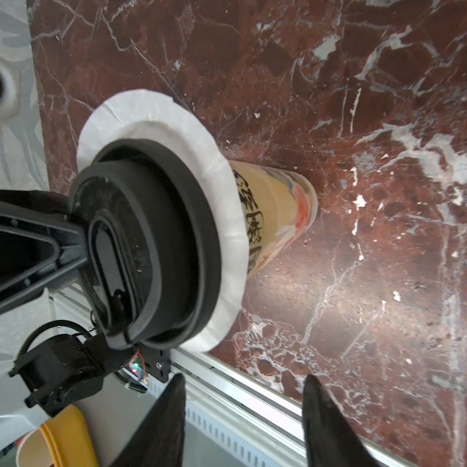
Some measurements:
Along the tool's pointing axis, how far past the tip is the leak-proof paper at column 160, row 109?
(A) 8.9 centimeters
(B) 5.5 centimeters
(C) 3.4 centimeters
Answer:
(B)
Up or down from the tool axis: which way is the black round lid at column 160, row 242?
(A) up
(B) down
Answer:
(A)
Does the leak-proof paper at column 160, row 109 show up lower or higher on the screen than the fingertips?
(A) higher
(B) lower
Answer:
(A)
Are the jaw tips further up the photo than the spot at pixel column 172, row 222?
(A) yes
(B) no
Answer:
(B)
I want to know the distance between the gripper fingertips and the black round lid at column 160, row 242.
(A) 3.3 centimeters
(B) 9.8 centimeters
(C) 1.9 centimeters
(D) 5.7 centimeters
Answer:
(D)
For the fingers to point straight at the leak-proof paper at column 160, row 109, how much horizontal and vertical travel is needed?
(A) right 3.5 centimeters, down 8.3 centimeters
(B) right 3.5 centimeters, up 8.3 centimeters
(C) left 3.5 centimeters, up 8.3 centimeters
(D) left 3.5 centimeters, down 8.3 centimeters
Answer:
(C)
